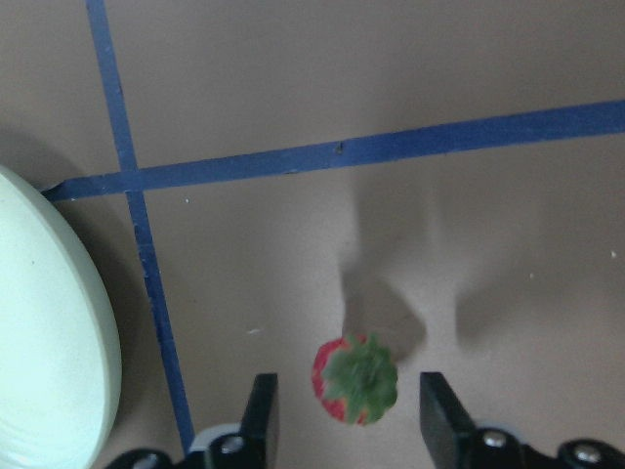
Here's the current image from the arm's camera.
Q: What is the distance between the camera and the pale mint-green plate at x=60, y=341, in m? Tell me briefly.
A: About 0.241 m from the camera.
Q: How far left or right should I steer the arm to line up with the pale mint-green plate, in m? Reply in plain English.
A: 0.148 m to the left to line up with the pale mint-green plate.
